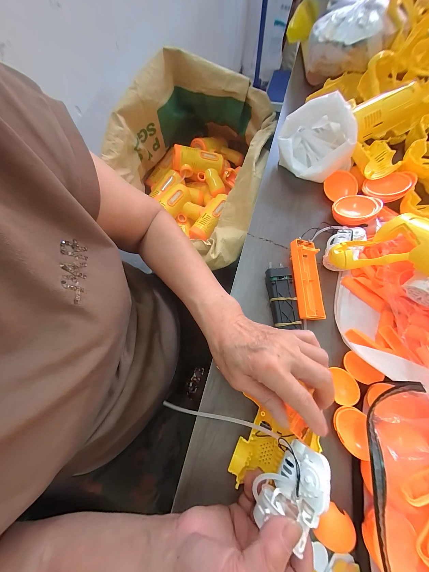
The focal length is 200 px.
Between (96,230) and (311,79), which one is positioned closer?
(96,230)

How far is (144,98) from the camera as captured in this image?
1.349 ft

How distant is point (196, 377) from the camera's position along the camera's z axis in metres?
0.458

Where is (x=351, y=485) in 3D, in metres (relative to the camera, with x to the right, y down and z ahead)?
(0.146, 0.214, 0.212)

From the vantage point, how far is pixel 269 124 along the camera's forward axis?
0.470 meters

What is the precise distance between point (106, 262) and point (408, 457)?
33.2cm

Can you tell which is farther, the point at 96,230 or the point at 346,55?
the point at 346,55

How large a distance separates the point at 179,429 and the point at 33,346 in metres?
0.303

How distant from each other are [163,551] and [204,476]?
0.068 m

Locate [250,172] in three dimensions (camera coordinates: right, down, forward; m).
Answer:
(0.070, -0.220, 0.386)

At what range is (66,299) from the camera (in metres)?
0.157

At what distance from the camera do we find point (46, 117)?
15.7 centimetres

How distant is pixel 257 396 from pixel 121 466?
0.290 metres

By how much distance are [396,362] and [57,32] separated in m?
1.203

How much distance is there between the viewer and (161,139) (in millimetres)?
507

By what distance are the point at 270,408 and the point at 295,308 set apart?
0.407 ft

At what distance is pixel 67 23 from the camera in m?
0.599

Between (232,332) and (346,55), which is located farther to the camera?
(346,55)

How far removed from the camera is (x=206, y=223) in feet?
1.570

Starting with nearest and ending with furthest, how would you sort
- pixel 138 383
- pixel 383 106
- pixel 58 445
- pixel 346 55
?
pixel 58 445, pixel 138 383, pixel 383 106, pixel 346 55

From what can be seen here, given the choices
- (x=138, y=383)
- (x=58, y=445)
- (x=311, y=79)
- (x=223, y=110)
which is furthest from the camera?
(x=223, y=110)

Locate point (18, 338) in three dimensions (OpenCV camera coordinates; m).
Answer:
(-0.142, 0.038, 0.143)

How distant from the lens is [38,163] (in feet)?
0.456
